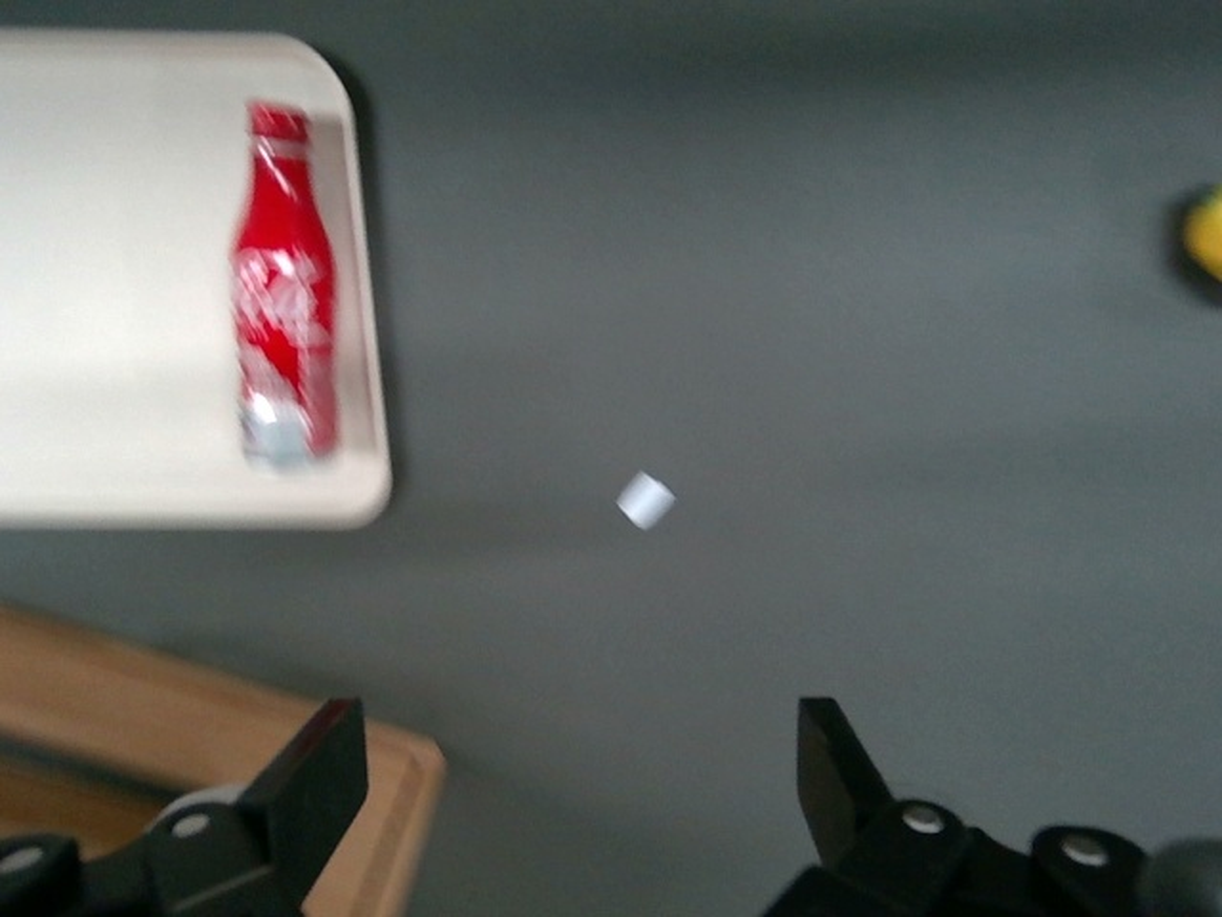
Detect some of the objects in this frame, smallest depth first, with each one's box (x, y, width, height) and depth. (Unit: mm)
- red bottle: [231, 101, 105, 365], 369 mm
- white tray: [0, 31, 390, 496], 395 mm

